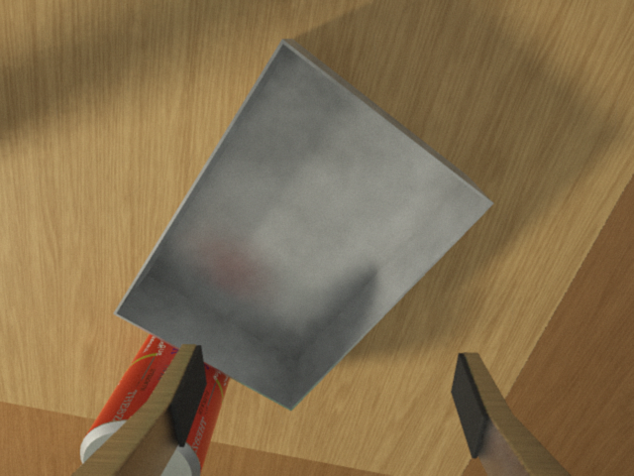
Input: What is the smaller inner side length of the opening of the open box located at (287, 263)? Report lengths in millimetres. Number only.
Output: 140
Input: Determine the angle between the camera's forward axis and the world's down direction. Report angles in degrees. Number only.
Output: 25
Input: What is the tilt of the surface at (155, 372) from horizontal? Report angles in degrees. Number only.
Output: 90
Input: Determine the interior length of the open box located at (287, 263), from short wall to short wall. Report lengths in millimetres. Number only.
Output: 199
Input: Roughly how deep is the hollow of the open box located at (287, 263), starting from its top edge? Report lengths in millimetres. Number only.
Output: 50
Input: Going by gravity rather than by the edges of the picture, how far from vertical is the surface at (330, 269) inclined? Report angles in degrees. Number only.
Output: 90
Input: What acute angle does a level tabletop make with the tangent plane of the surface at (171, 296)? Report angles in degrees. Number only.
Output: 89
